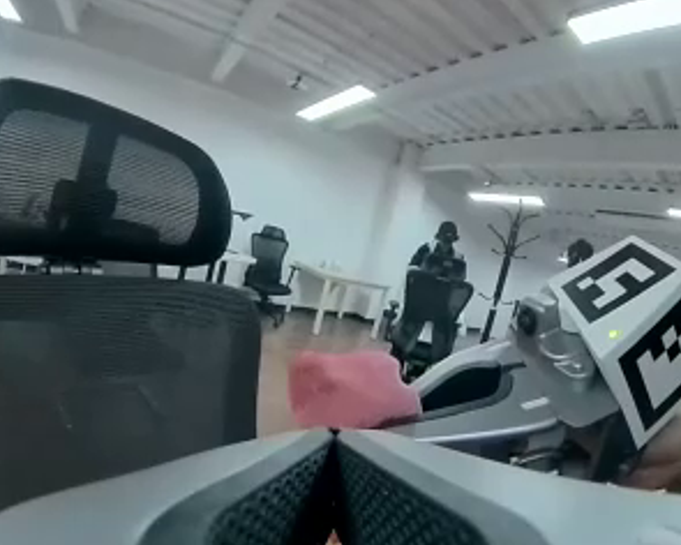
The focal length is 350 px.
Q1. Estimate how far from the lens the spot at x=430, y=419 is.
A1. About 0.17 metres.

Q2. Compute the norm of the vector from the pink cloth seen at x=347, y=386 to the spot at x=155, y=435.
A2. About 0.24 metres apart.

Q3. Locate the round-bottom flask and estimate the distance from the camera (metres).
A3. No round-bottom flask in view, so I can't say.

